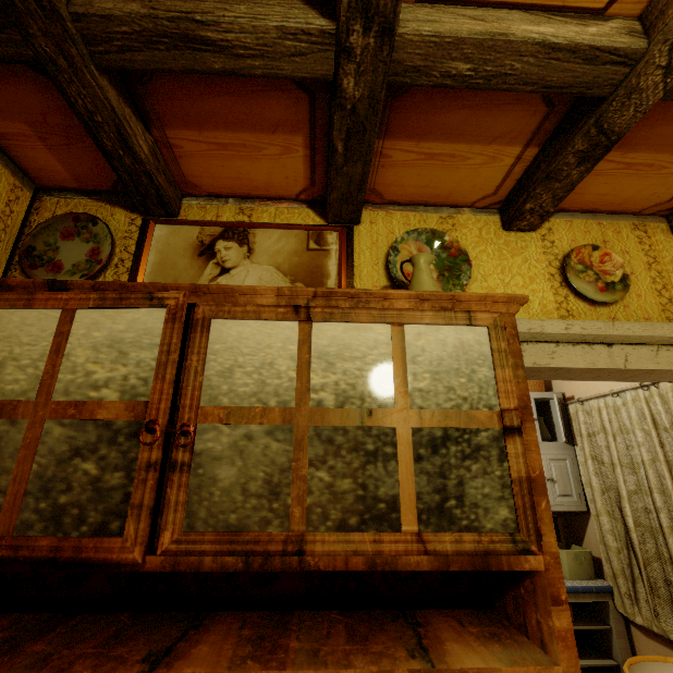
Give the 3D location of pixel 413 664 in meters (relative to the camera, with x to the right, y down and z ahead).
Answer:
(0.16, 0.68, 0.72)

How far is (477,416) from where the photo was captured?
90 centimetres

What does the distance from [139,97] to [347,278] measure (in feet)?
3.22

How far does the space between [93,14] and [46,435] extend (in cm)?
105

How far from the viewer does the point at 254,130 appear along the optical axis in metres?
1.31

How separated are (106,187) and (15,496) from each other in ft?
4.53

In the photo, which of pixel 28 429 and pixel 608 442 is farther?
pixel 608 442

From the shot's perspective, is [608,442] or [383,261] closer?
[383,261]

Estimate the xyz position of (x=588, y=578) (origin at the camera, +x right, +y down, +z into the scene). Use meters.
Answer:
(2.21, 2.13, 3.08)

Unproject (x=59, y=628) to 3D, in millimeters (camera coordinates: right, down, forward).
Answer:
(-690, 728, 855)

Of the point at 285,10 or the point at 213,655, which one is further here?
the point at 285,10

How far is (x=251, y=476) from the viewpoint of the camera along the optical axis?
82cm

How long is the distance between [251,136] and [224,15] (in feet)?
1.48

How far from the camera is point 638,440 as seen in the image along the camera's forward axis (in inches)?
107

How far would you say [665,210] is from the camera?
68.1 inches

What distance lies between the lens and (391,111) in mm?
1246

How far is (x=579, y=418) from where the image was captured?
3.32 metres

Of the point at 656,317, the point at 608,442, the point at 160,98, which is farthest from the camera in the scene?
the point at 608,442

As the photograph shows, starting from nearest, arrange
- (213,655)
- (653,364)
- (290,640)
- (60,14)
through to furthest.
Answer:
(213,655)
(290,640)
(60,14)
(653,364)

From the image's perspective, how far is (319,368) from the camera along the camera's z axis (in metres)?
0.92

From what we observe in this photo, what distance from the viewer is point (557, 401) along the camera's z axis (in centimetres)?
342

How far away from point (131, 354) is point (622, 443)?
3549mm

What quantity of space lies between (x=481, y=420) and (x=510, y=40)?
1.01 metres
